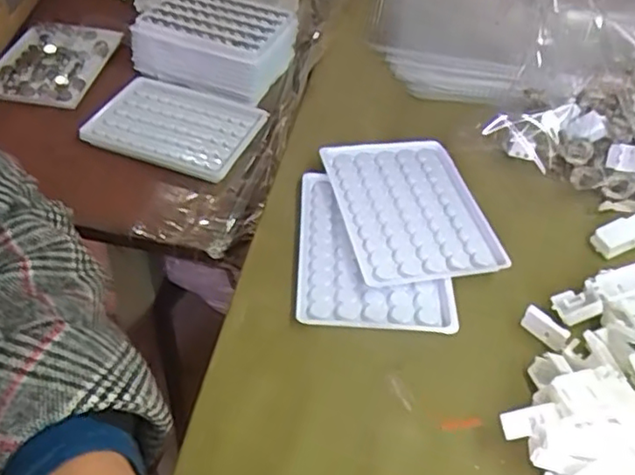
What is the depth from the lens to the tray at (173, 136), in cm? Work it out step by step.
Opposite edges: (79, 137), (268, 114)
Physical span across the view ≈ 16.2 cm
Span in pixels = √((268 - 79)² + (137 - 114)²) = 190 px
Focal length ≈ 640 px
Depth = focal length × physical span / span in pixels = 640 × 16.2 / 190 = 54.6 cm
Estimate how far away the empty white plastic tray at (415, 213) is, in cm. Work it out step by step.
Opposite edges: (320, 149), (510, 266)
Physical span across the view ≈ 15.0 cm
Span in pixels = √((510 - 320)² + (266 - 149)²) = 223 px
Depth = focal length × physical span / span in pixels = 640 × 15.0 / 223 = 43.0 cm
